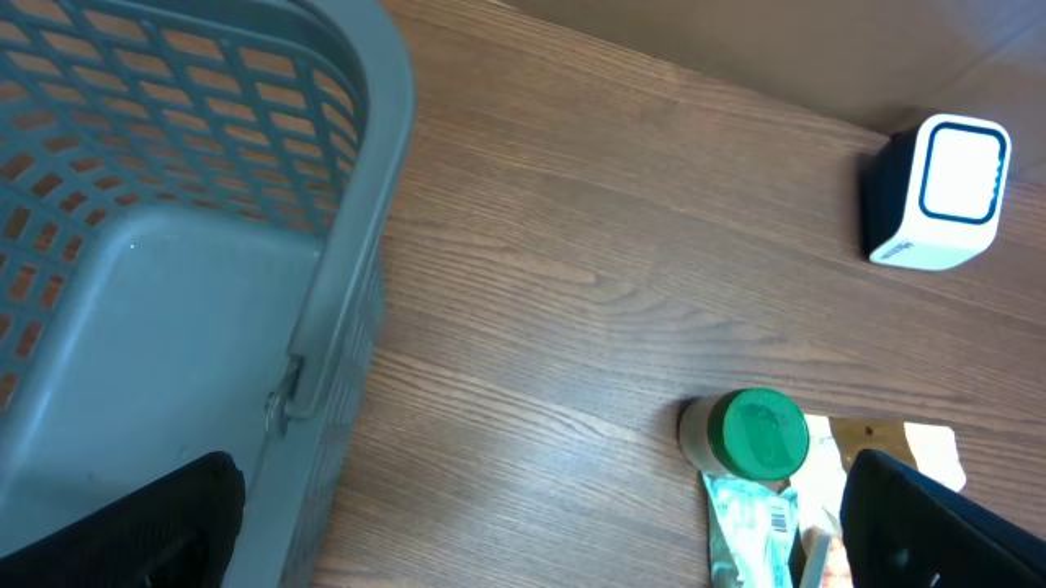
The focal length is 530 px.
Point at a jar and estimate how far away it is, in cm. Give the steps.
Pixel: (742, 427)
Edges: (680, 435), (808, 435)
Size in pixels = 808 - 680 = 128 px
Physical size: about 9.7 cm
Distance = focal length * physical size / size in pixels = 530 * 9.7 / 128 = 40.2 cm
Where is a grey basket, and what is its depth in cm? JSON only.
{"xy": [208, 116], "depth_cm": 28.9}
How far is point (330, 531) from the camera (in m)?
0.408
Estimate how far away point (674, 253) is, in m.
0.499
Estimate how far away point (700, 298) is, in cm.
49.0
